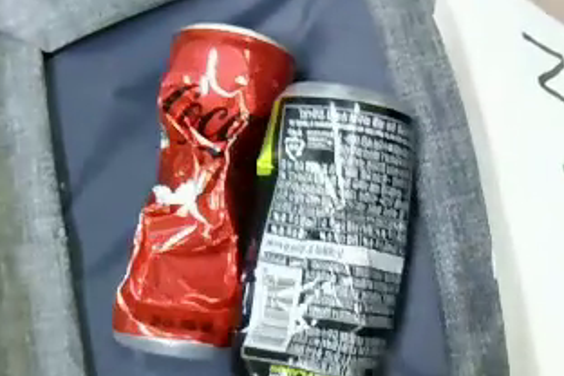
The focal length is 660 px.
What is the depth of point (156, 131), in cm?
29.4
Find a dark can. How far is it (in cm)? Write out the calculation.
Position in the image: (337, 158)
Edge pixels: (255, 237), (404, 256)
Size in pixels = sqrt((404 - 255)^2 + (256 - 237)^2) = 150 px
True size: about 5.5 cm
Depth = focal length * true size / size in pixels = 660 * 5.5 / 150 = 24.2 cm
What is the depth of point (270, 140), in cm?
23.3
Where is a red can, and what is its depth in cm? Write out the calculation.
Position in the image: (176, 306)
Edge pixels: (165, 353), (238, 28)
Size in pixels = sqrt((238 - 165)^2 + (353 - 28)^2) = 333 px
True size: about 12.3 cm
Depth = focal length * true size / size in pixels = 660 * 12.3 / 333 = 24.4 cm
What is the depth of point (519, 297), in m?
0.154
